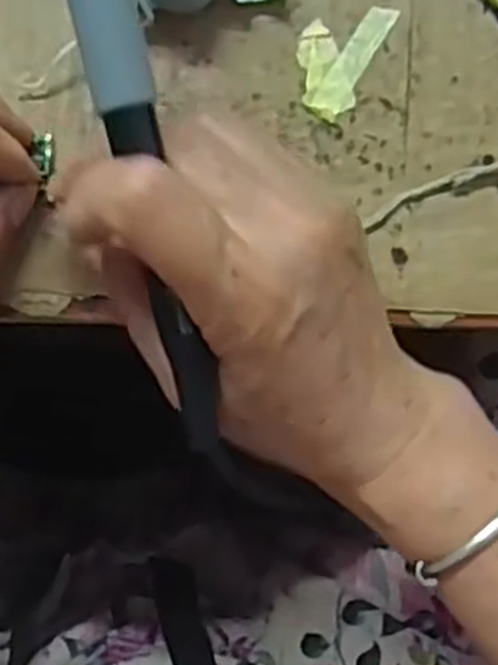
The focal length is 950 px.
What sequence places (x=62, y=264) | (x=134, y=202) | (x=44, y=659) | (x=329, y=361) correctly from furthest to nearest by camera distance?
1. (x=44, y=659)
2. (x=62, y=264)
3. (x=329, y=361)
4. (x=134, y=202)

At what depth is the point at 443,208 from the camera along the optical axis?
33.1cm

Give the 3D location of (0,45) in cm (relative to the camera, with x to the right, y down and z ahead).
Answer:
(-8.3, -9.5, 32.6)

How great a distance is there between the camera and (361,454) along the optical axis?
0.928ft

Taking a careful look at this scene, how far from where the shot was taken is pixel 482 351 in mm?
419

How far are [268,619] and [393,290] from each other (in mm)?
204

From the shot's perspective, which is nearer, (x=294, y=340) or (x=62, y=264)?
(x=294, y=340)

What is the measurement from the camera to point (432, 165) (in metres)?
0.332

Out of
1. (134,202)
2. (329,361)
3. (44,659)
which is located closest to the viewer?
(134,202)

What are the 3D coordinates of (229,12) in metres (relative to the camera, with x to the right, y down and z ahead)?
(-0.007, -0.106, 0.329)

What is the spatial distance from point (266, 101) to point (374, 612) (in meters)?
0.222

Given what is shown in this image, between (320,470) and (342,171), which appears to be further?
(342,171)

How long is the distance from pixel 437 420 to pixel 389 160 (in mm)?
95

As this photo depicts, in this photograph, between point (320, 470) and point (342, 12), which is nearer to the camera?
point (320, 470)

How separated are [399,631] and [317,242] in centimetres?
21.1

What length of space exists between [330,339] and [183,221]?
0.184 ft

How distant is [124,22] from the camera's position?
251mm

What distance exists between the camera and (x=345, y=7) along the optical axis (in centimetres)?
33.4

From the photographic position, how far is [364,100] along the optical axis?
332 mm

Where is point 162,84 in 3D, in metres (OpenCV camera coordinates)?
(-0.029, -0.082, 0.327)

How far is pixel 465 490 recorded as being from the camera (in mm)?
285

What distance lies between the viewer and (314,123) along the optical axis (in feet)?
1.084

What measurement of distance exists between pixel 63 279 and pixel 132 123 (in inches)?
3.21
